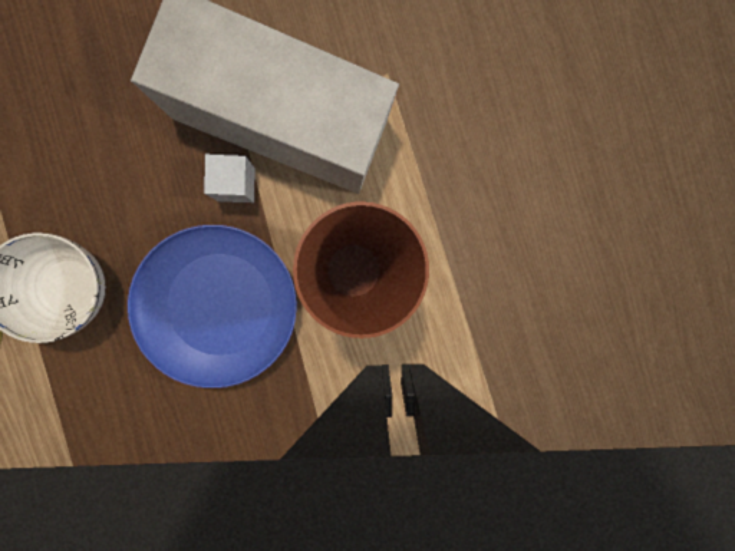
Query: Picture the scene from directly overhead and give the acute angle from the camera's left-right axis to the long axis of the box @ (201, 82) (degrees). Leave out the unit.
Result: 21
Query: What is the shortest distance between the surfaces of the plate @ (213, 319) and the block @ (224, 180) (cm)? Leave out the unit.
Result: 2.4
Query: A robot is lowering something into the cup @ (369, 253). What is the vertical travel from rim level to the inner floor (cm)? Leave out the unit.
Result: 11.9
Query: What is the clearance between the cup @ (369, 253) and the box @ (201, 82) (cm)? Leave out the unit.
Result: 3.7
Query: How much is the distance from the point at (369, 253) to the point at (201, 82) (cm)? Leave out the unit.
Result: 18.8
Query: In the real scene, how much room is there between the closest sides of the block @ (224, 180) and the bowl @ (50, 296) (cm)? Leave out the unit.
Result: 10.6
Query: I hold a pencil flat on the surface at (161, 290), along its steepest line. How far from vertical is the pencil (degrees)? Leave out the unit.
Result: 65
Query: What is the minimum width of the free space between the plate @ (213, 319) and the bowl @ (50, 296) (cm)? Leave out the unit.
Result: 1.8
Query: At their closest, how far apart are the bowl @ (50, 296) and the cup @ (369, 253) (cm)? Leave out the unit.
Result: 17.6
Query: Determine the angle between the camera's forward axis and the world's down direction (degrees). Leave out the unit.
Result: 5
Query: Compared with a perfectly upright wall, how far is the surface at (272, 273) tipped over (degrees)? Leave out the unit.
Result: 62
